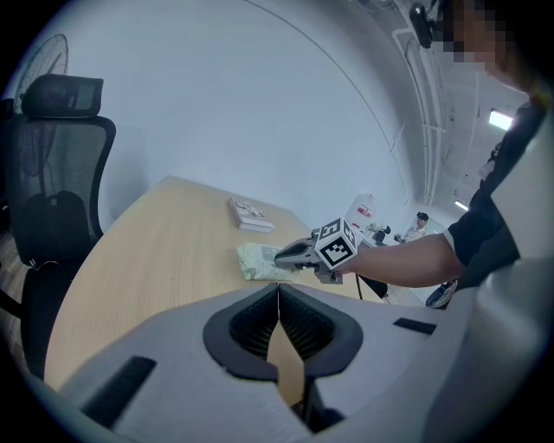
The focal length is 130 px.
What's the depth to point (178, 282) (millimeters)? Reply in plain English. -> Point (178, 282) is at a depth of 218 mm.
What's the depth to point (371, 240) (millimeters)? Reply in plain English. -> Point (371, 240) is at a depth of 2234 mm.
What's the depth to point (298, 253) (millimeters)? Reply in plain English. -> Point (298, 253) is at a depth of 332 mm.
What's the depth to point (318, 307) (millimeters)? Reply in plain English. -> Point (318, 307) is at a depth of 61 mm.
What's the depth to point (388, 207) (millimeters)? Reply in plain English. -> Point (388, 207) is at a depth of 2247 mm.
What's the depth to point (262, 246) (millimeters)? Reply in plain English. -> Point (262, 246) is at a depth of 374 mm.
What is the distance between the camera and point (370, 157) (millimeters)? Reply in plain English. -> The distance from the camera to point (370, 157) is 1357 mm.
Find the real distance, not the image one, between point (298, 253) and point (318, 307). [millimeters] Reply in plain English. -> Point (298, 253) and point (318, 307) sit about 275 mm from each other.
